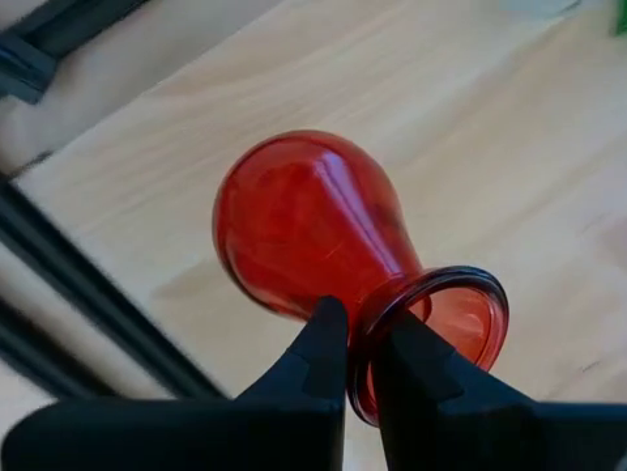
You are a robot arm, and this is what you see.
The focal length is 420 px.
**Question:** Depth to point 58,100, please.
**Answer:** About 0.225 m.

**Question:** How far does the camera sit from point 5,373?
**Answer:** About 0.271 m.

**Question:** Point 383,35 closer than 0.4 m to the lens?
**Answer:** Yes.

